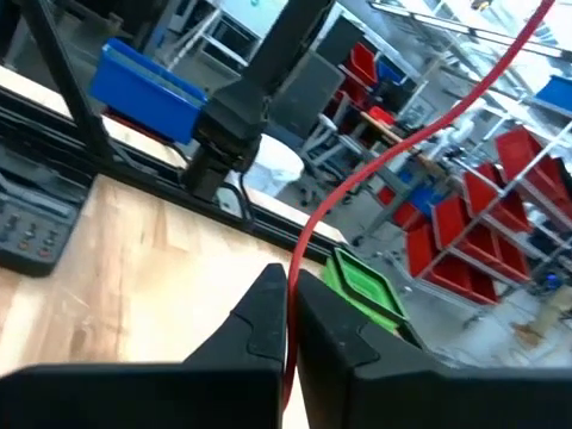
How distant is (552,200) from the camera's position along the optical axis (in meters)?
2.919

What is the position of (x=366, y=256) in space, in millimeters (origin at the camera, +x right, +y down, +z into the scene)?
(690, 369, 3440)

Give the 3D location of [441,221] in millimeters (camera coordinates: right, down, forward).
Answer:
(1186, 50, 3082)

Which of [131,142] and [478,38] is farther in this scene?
[478,38]

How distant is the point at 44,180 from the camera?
368 mm

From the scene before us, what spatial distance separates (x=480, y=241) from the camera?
121.20 inches

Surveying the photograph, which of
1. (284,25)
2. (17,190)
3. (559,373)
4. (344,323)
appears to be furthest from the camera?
(284,25)

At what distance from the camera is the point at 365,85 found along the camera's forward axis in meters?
4.588

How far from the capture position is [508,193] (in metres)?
2.890

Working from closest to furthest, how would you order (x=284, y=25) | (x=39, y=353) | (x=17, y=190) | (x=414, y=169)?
1. (x=39, y=353)
2. (x=17, y=190)
3. (x=284, y=25)
4. (x=414, y=169)

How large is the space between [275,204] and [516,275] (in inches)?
127.12

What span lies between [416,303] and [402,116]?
2120 mm

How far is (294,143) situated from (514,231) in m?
1.782

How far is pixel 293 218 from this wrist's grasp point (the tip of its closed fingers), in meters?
0.629

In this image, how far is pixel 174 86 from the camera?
1.959 meters

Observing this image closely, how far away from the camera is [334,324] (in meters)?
0.073

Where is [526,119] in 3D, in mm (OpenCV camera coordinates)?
(1818, -723, 3097)

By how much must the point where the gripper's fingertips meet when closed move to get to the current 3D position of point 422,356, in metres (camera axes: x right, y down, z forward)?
(0.021, 0.004, -0.046)

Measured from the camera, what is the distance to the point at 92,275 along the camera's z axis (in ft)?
1.041

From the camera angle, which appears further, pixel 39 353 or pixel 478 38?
pixel 478 38

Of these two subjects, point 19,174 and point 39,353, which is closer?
point 39,353

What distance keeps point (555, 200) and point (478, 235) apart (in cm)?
55.3

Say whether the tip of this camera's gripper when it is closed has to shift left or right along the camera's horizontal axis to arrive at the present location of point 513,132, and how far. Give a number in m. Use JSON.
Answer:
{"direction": "right", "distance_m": 1.614}

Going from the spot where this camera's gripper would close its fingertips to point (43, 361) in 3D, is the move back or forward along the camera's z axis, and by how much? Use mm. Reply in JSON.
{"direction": "forward", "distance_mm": 125}

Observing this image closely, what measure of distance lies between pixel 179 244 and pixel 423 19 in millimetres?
5311

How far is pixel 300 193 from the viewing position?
380.0 cm

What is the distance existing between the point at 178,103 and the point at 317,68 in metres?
1.405
